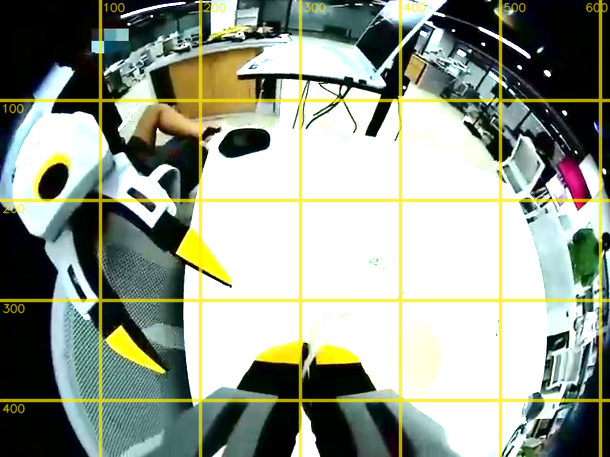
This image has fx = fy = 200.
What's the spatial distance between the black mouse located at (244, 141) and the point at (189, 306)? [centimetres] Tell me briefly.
29.2 centimeters
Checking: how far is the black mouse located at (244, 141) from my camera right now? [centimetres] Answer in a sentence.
The depth is 32.1 centimeters.
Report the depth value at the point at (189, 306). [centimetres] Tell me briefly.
Looks like 22.8 centimeters.
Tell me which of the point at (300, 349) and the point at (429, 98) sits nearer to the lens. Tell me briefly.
The point at (300, 349), I think.
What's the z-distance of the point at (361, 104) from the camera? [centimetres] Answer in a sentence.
I'd say 177.6 centimeters.
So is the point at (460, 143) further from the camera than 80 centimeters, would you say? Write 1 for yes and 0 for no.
1
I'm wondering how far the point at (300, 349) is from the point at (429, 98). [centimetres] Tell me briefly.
Best guess: 419.6 centimeters.
